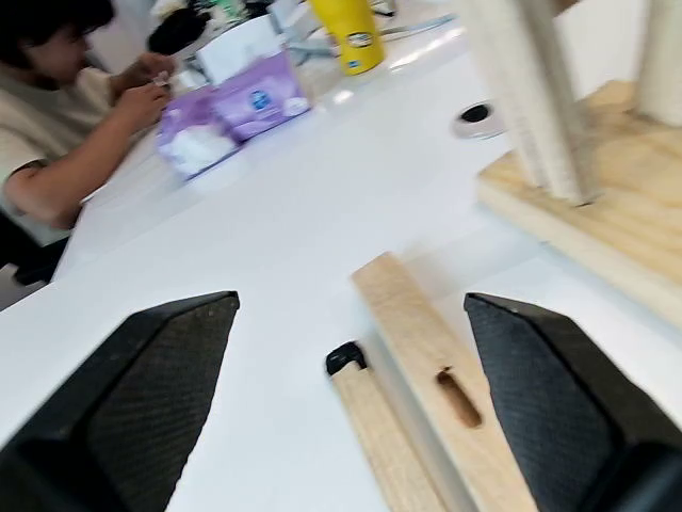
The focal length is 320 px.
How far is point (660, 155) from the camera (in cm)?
18.5
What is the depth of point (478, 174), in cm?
22.7
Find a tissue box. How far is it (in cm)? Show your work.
Position in the image: (257, 100)
Edge pixels: (219, 115), (296, 78)
Size in pixels = √((296 - 219)² + (115 - 78)²) = 85 px
Actual size ≈ 11.6 cm
Distance from the camera = focal length × actual size / size in pixels = 320 × 11.6 / 85 = 43.7 cm
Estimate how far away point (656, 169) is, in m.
0.181
